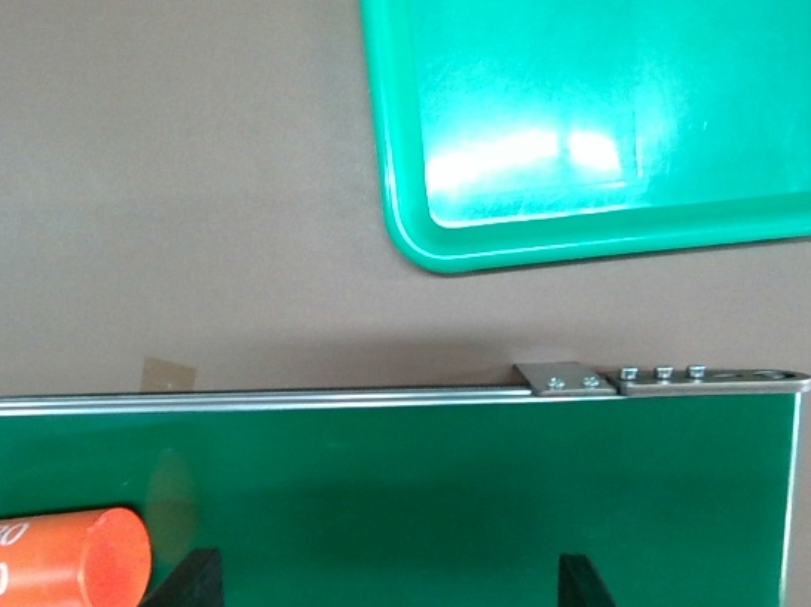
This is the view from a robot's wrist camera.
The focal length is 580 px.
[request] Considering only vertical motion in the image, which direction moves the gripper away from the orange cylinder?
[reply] up
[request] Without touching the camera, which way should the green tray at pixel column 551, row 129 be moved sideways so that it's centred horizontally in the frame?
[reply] left
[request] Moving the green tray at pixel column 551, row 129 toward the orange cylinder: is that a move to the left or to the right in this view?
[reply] left
